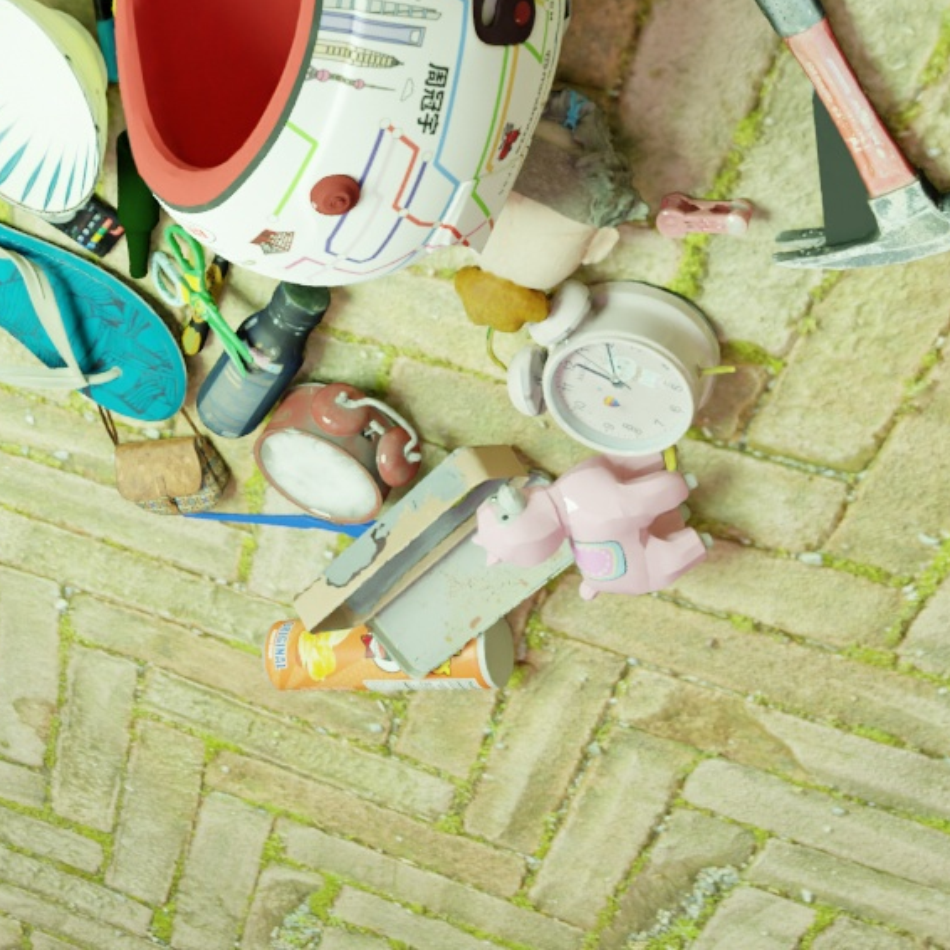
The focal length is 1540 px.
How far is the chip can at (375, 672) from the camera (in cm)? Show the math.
Opposite edges: (264, 655), (514, 657)
Actual size across the view: about 21.4 cm
Apparent size = sqrt((514 - 264)^2 + (657 - 655)^2) = 250 px
Depth = focal length * actual size / apparent size = 1540 * 21.4 / 250 = 131.8 cm
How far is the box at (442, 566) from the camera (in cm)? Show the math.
Opposite edges: (307, 631), (517, 453)
Actual size across the view: about 21.1 cm
Apparent size = sqrt((517 - 307)^2 + (631 - 453)^2) = 275 px
Depth = focal length * actual size / apparent size = 1540 * 21.1 / 275 = 118.2 cm
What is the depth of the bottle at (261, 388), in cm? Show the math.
Opposite edges: (312, 286), (213, 433)
Actual size across the view: about 13.3 cm
Apparent size = sqrt((312 - 213)^2 + (433 - 286)^2) = 177 px
Depth = focal length * actual size / apparent size = 1540 * 13.3 / 177 = 115.7 cm
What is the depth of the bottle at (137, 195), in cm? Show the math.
Opposite edges: (120, 135), (147, 273)
Actual size across the view: about 10.3 cm
Apparent size = sqrt((147 - 120)^2 + (273 - 135)^2) = 141 px
Depth = focal length * actual size / apparent size = 1540 * 10.3 / 141 = 112.5 cm
